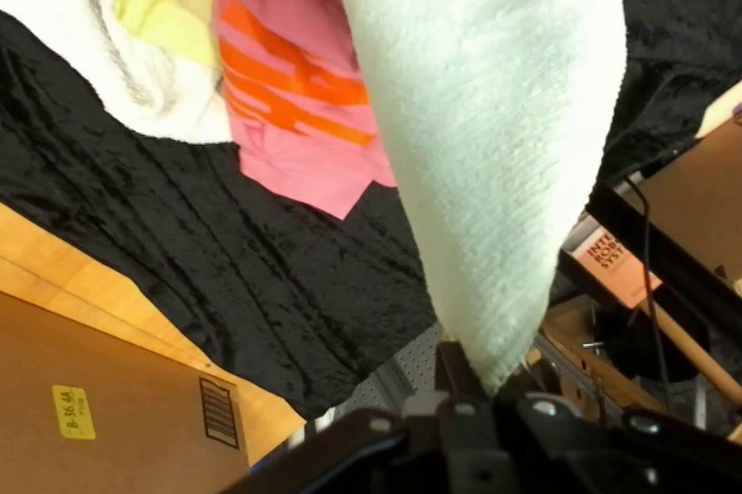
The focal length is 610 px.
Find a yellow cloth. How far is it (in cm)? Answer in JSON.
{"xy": [168, 23], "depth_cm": 34.7}
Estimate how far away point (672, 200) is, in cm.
100.4
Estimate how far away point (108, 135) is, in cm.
42.5
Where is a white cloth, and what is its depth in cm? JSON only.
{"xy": [157, 89], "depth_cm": 38.9}
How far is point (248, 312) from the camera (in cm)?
56.3
